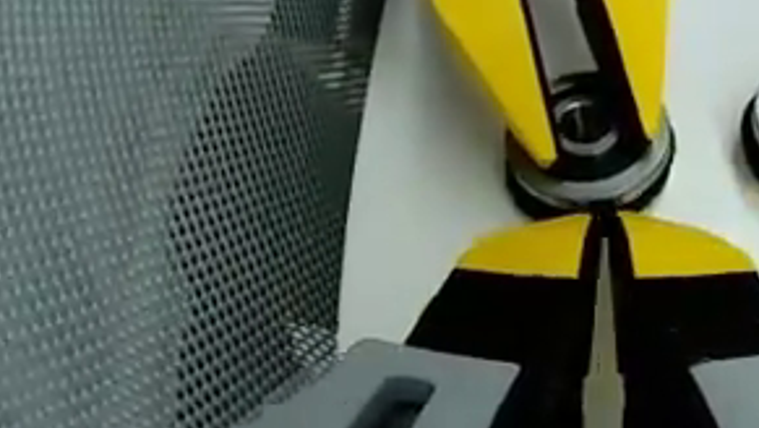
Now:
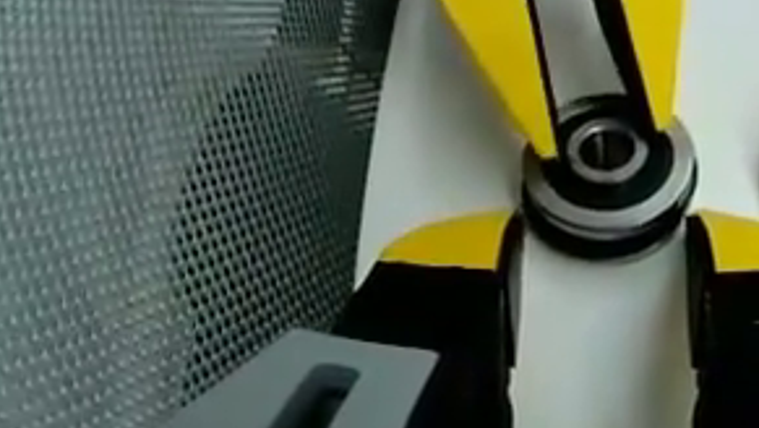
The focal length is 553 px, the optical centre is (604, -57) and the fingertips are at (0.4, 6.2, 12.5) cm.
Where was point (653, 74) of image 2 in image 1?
[638, 73]
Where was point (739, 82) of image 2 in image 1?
[715, 57]
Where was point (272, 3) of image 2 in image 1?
out of view
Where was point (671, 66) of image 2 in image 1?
[657, 65]
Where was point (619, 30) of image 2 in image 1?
[603, 29]
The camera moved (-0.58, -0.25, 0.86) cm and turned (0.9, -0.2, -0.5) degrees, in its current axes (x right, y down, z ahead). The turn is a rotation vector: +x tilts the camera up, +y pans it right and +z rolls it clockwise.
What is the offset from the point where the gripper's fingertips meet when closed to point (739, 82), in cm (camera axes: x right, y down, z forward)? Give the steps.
Same point in image 1: (715, 57)
Lens distortion: too large to triangulate
Estimated depth ≈ 16.7 cm
Right of the camera ≈ 4.2 cm
Down from the camera ≈ 4.4 cm
From the fingertips = (right, down, depth) − fingertips = (4.2, 4.4, 16.7) − (0.4, 6.2, 12.5) = (3.8, -1.8, 4.2) cm
Would closing now pinch that exact spot? no
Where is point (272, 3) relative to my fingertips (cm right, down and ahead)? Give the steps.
Same point in image 1: out of view, so can't triangulate
Estimated depth ≈ 17.2 cm
Right of the camera ≈ -11.9 cm
Down from the camera ≈ 2.1 cm
From the fingertips = (right, down, depth) − fingertips = (-11.9, 2.1, 17.2) − (0.4, 6.2, 12.5) = (-12.3, -4.1, 4.7) cm
Would closing now pinch that exact spot? no
